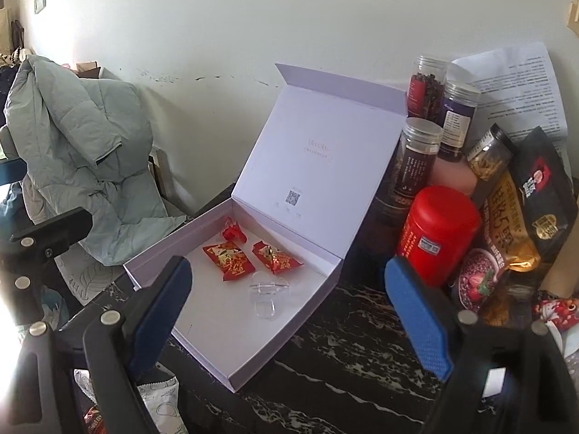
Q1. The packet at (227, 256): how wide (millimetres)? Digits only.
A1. 45

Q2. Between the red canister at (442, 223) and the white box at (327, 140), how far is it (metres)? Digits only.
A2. 0.210

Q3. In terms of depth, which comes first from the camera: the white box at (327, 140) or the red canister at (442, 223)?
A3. red canister

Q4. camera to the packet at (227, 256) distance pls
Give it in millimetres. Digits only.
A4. 411

